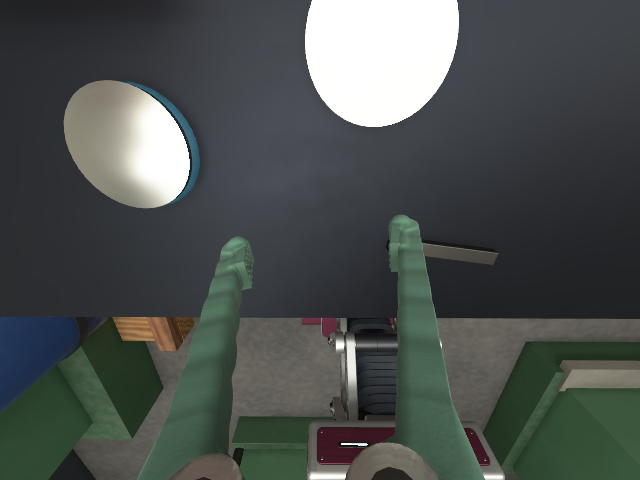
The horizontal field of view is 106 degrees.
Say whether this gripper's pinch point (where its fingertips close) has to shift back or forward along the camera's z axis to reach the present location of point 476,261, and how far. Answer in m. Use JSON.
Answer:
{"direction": "forward", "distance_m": 0.223}

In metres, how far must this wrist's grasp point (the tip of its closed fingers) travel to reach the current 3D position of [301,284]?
0.279

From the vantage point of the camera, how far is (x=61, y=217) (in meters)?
0.388

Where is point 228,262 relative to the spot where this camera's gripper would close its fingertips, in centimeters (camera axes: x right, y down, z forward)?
(-5.3, 1.2, -3.3)

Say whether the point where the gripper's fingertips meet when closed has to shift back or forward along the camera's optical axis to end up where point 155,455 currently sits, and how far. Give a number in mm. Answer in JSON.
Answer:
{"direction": "back", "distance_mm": 121}

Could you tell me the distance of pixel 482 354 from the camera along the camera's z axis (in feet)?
5.220

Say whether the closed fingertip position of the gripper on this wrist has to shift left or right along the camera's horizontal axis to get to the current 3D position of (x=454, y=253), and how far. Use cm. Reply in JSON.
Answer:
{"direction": "right", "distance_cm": 21.9}

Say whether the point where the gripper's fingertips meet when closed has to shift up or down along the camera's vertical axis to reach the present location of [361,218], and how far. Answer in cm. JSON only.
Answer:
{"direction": "up", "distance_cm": 3.5}

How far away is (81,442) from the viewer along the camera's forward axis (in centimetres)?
203.5

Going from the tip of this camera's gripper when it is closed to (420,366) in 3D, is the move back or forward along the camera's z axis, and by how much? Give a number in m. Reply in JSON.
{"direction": "back", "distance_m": 0.111}

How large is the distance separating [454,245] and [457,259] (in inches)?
0.95

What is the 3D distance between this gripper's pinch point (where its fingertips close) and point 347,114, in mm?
221

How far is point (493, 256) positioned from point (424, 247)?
0.117m

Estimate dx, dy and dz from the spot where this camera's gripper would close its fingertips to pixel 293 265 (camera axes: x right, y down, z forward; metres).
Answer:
(-0.046, 0.044, 0.249)

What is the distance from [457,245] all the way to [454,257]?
0.067 feet

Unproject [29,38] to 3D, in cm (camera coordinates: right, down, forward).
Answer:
(-35.5, -24.6, 29.4)

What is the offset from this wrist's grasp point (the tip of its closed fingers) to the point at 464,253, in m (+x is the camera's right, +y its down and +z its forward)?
(0.236, 0.021, 0.217)

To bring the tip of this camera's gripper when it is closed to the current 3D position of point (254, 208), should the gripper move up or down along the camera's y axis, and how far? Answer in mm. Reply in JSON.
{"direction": "up", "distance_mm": 51}

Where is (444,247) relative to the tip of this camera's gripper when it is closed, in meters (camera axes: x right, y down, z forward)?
(0.201, 0.011, 0.213)

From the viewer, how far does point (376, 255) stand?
41.3cm
